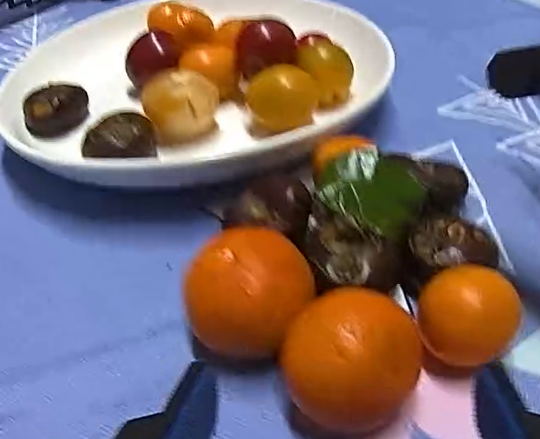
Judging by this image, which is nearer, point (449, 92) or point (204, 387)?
point (204, 387)

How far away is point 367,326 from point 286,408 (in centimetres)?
4.6

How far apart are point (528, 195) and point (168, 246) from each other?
0.606 feet

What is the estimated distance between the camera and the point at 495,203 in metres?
0.240

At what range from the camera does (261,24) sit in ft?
0.926

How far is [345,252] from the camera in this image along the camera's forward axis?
18.8cm

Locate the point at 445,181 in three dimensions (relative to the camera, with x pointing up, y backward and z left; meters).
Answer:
(0.018, -0.224, -0.081)

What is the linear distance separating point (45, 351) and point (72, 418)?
0.116 ft

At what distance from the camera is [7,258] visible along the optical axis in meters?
0.228

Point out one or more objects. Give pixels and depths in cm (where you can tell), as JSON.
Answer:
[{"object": "white plate", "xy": [63, 153]}, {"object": "green leaf", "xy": [377, 195], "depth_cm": 20.0}]

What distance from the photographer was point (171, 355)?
184 mm

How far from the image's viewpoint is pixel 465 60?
0.367 m

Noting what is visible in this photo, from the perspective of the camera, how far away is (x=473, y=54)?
374 mm

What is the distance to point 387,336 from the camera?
14.1 cm

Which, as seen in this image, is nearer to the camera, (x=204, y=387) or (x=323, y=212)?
(x=204, y=387)

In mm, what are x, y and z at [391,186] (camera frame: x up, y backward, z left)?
(14, -204, -49)

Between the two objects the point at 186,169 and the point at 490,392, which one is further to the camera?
the point at 186,169

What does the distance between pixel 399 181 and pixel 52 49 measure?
0.284 m
